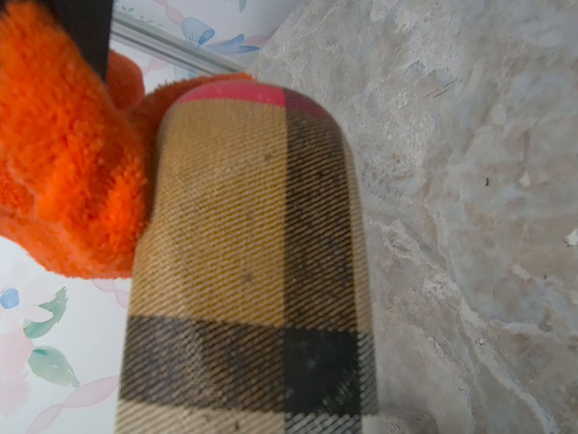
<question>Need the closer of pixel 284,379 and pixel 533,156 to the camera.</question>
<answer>pixel 284,379</answer>
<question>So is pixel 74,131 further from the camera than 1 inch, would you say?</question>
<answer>yes</answer>
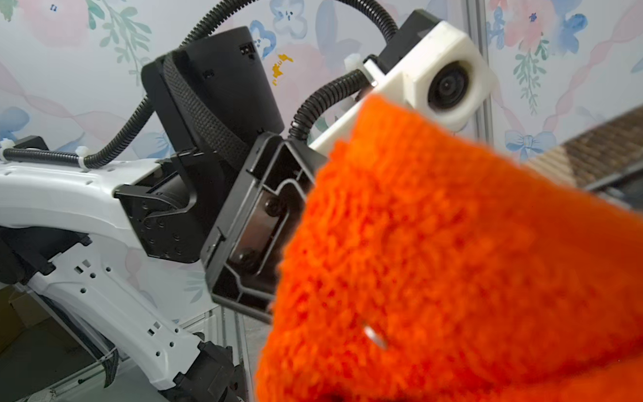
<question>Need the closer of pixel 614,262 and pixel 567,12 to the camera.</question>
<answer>pixel 614,262</answer>
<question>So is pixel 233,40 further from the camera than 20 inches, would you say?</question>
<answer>no</answer>
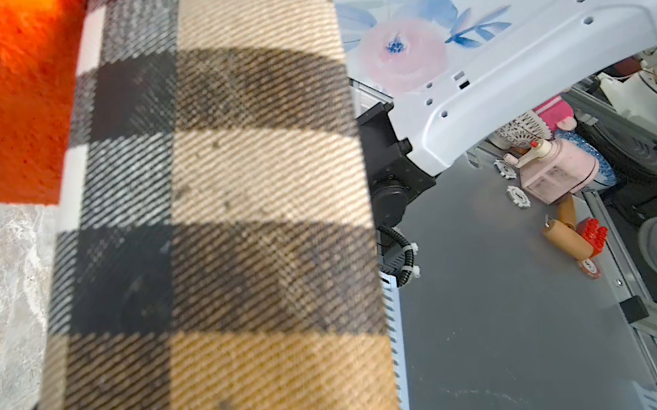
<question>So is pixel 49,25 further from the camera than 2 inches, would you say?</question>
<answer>yes</answer>
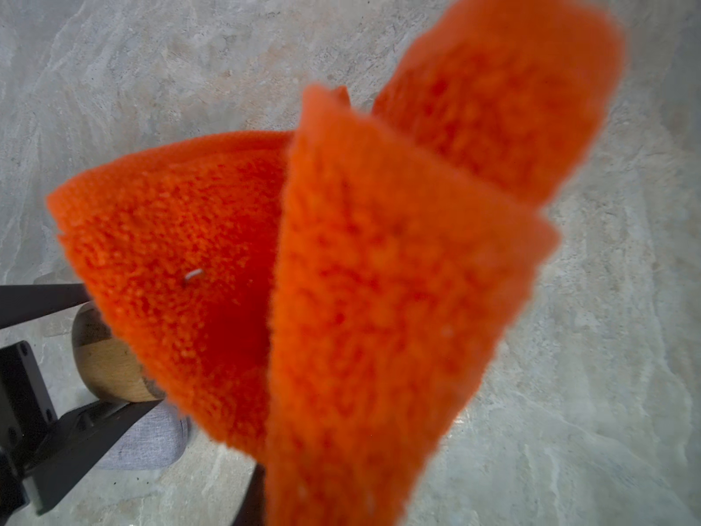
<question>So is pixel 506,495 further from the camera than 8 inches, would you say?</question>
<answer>yes</answer>
